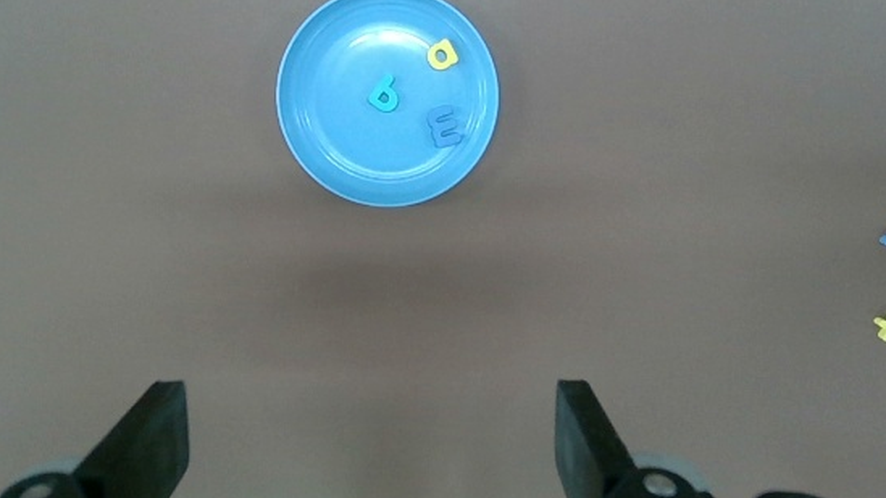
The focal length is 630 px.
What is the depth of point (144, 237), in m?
0.605
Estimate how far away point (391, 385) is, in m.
0.636
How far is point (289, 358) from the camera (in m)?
0.630
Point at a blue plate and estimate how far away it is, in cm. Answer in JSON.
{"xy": [388, 79], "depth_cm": 56.9}
